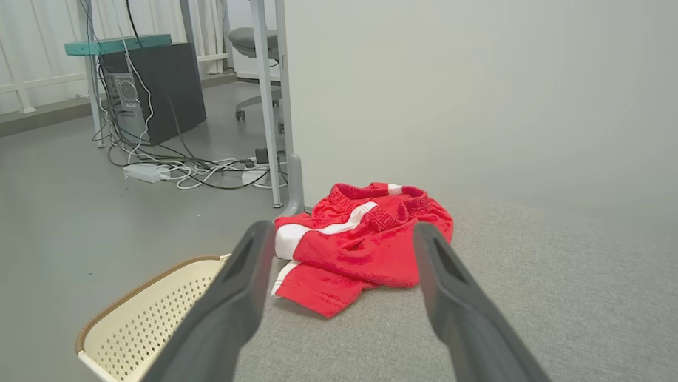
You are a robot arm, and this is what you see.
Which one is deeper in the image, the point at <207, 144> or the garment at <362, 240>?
the point at <207, 144>

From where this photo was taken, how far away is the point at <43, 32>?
approx. 2.52 meters

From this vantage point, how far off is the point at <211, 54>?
approx. 3.82 meters

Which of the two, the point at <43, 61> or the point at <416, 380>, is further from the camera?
the point at <43, 61>

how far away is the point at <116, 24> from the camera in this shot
approx. 2.67 meters

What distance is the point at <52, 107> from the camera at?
approx. 2.62 meters

